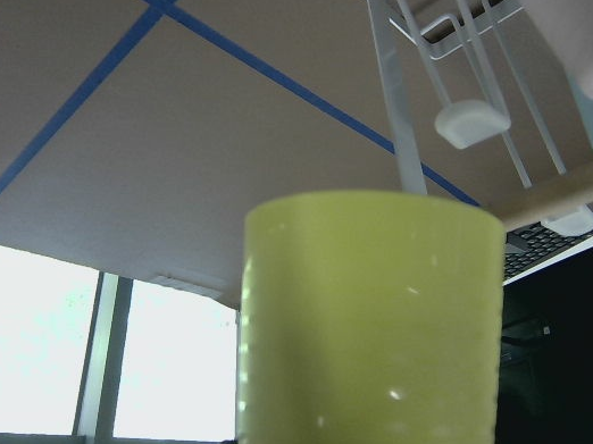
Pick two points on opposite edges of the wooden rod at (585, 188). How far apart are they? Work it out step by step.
Physical size ≈ 1.3 cm
Edge pixels: (578, 167), (590, 201)
Size in pixels = √((590 − 578)² + (201 − 167)²) = 36 px
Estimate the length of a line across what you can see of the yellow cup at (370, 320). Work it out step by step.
Physical size ≈ 5.0 cm
Edge pixels: (240, 317), (499, 324)
Size in pixels = √((499 − 240)² + (324 − 317)²) = 259 px
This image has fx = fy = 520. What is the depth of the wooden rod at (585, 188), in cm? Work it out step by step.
Distance from the camera = focal length × physical size ÷ size in pixels = 520 × 1.3 ÷ 36 = 18.8 cm
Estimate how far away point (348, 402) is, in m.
0.084
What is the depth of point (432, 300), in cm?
8.8
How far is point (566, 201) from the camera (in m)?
0.188
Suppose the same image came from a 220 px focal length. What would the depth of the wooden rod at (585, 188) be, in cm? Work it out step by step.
Distance from the camera = focal length × physical size ÷ size in pixels = 220 × 1.3 ÷ 36 = 7.9 cm
